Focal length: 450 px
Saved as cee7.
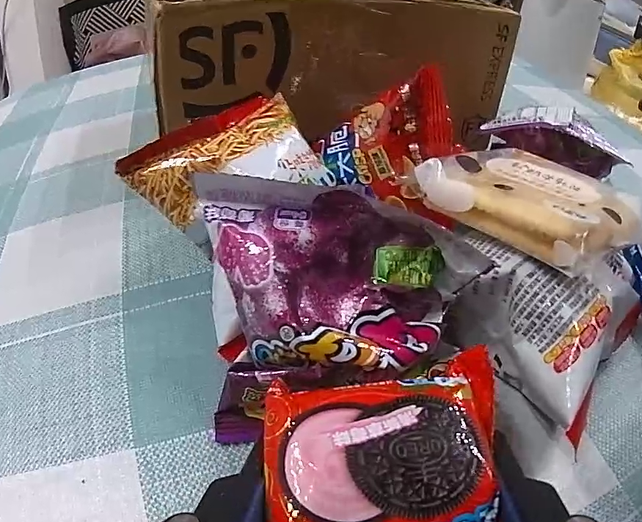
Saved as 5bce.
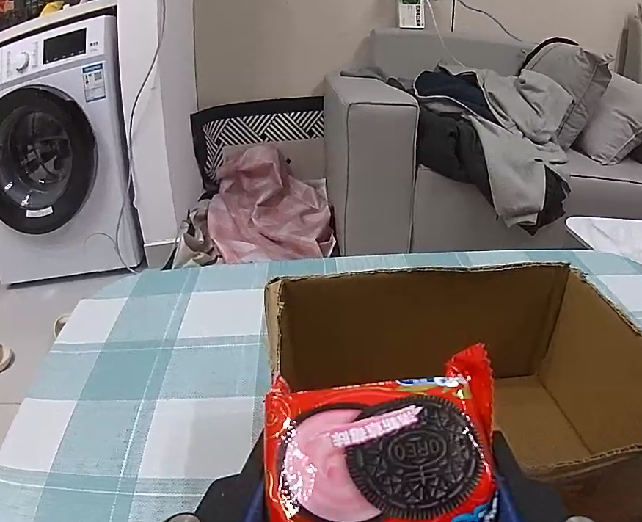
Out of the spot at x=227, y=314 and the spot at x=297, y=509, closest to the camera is the spot at x=297, y=509.
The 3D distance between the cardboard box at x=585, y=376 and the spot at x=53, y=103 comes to 177.6 cm.
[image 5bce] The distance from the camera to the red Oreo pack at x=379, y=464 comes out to 9.0 cm.
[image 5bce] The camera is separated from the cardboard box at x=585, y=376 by 29.3 cm.
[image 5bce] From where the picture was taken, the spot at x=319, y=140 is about 239.4 cm away.
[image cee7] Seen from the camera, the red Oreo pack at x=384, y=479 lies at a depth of 8.4 cm.
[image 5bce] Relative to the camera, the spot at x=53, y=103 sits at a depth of 139.3 cm.
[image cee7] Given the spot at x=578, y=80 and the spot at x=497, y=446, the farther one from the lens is the spot at x=578, y=80.
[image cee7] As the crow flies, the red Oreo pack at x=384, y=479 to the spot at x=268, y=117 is 17.2 cm.
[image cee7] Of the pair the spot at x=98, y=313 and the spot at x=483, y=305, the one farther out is the spot at x=98, y=313.
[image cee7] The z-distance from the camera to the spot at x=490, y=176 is 18.3 cm.
